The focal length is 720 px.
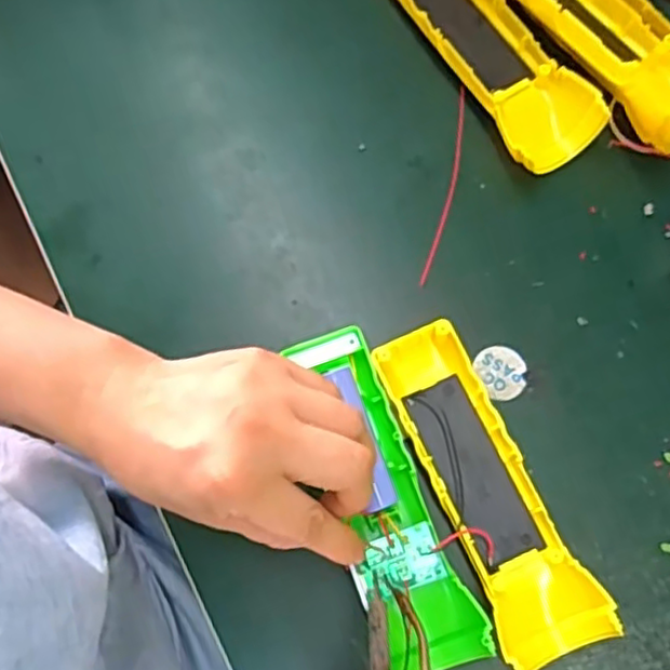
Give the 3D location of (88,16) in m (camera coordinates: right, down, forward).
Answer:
(-0.138, -0.178, 0.426)

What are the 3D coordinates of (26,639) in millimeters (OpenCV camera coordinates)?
(-90, 89, 206)

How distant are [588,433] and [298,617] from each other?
0.165 m

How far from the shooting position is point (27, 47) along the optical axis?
0.422 m

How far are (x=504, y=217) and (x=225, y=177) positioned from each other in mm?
147

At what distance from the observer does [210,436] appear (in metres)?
0.259

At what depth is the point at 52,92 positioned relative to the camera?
1.342 ft

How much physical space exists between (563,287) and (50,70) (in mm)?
303

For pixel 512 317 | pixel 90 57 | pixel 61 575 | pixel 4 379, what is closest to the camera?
pixel 61 575

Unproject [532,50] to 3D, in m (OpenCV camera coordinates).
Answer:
(0.104, -0.148, 0.386)

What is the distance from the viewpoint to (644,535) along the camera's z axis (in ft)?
1.087

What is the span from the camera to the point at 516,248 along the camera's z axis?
0.372 meters

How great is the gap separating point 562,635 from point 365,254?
20.7 cm

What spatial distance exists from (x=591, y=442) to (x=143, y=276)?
241 mm

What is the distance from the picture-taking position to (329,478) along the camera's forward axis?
0.266m

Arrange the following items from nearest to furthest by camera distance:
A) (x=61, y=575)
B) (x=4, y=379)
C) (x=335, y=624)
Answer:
(x=61, y=575) < (x=4, y=379) < (x=335, y=624)

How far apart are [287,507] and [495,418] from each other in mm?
119

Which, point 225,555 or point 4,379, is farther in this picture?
point 225,555

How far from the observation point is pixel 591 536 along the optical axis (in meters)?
0.331

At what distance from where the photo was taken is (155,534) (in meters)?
0.445

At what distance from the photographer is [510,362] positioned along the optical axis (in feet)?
1.170

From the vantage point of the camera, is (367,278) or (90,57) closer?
(367,278)

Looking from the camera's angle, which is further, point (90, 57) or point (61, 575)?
point (90, 57)
